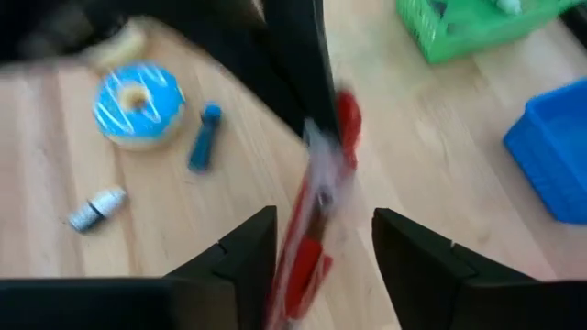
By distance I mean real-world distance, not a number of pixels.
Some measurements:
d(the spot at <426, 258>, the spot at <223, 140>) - 24 cm
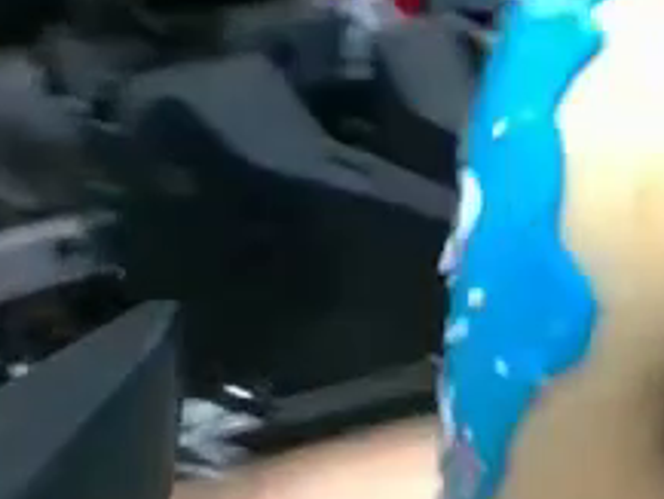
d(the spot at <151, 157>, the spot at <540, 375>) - 9 cm
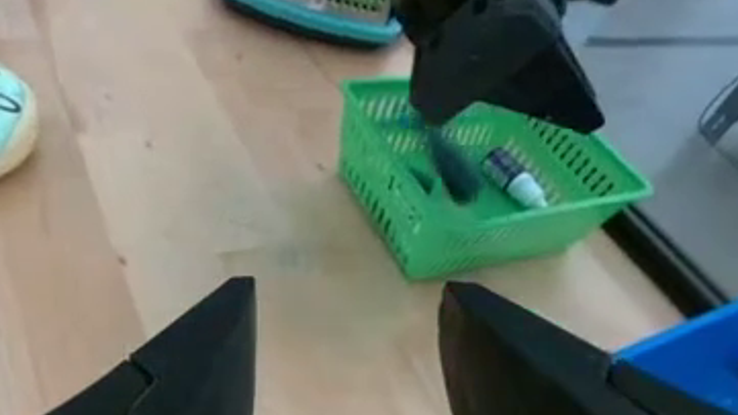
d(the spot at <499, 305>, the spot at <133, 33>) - 39 cm
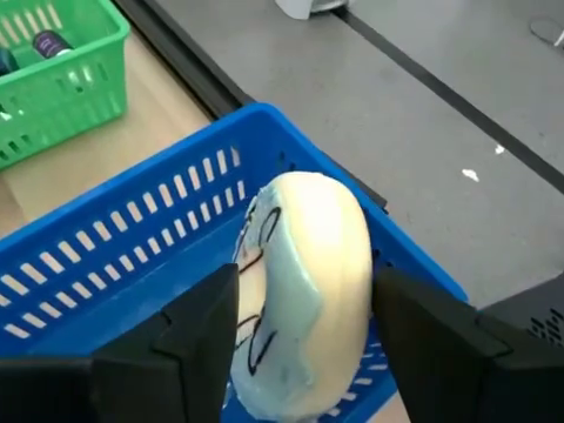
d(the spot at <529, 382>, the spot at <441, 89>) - 158 cm
